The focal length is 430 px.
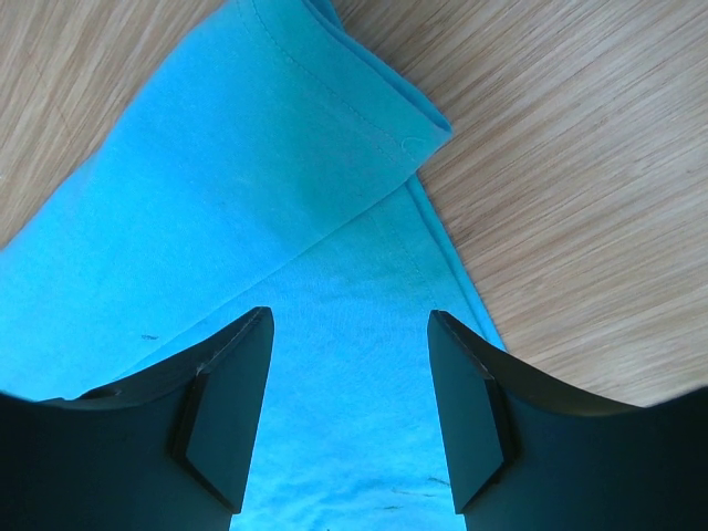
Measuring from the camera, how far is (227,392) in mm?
98

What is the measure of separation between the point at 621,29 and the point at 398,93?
63 mm

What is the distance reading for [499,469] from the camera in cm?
7.6

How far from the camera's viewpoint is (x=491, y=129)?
5.50 inches

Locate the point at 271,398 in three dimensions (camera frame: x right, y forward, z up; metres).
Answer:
(-0.046, 0.236, -0.073)

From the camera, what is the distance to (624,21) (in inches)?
4.62

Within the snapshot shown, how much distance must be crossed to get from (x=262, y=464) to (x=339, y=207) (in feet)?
0.621

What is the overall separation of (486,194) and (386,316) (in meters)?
0.068

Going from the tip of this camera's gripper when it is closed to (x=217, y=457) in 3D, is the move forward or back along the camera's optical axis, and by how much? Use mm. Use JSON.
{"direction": "back", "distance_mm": 57}

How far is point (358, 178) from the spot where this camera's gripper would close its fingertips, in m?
0.049

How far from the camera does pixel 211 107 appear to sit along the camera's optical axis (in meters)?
0.150

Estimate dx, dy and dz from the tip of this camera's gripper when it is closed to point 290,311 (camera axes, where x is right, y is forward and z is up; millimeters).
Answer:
(-27, 51, -3)

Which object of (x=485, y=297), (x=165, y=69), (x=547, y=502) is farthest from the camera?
(x=485, y=297)

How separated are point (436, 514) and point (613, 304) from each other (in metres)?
0.170

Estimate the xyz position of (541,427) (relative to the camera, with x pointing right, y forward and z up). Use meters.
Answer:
(0.026, 0.059, -0.022)

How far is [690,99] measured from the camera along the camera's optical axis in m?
0.122

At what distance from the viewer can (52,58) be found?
0.541ft

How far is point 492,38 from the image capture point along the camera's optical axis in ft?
0.416

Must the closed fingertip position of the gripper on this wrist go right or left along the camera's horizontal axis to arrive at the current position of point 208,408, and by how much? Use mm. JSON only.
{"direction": "left", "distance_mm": 26}

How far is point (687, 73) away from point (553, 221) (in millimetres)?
54

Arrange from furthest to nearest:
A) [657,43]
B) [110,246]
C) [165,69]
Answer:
[110,246], [165,69], [657,43]

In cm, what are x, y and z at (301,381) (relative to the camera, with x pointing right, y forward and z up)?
(-2.8, 22.3, -6.0)

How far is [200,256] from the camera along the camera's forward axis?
0.634ft

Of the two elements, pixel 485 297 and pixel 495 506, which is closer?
pixel 495 506

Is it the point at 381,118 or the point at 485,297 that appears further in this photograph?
the point at 485,297

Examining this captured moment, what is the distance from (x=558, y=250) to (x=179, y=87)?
0.144m

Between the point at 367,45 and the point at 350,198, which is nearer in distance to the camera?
the point at 367,45
